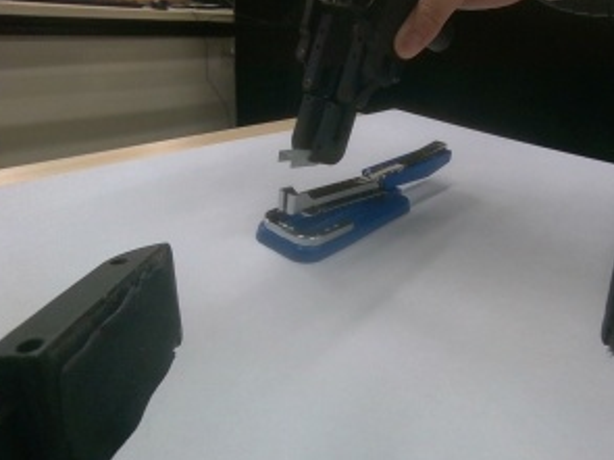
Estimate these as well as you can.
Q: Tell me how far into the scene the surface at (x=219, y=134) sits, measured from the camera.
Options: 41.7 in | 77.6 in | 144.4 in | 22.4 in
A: 22.4 in
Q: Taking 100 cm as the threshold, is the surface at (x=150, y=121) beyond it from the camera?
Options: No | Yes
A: Yes
